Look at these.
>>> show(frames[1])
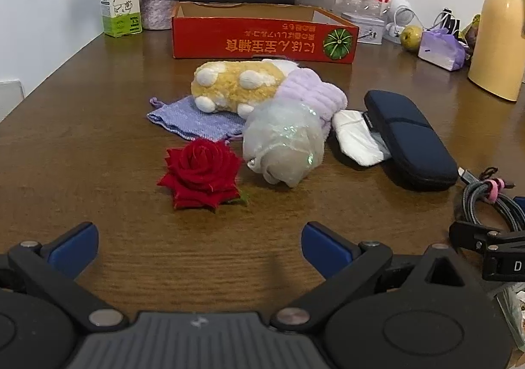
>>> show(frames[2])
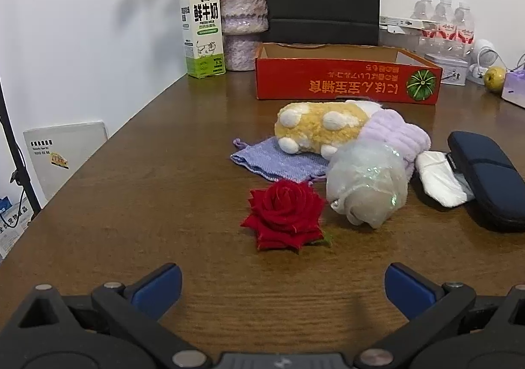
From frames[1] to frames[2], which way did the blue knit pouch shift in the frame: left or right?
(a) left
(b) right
(b) right

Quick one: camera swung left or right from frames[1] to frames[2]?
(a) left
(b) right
(a) left

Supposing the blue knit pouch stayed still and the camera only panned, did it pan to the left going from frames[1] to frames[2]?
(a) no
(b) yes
(b) yes

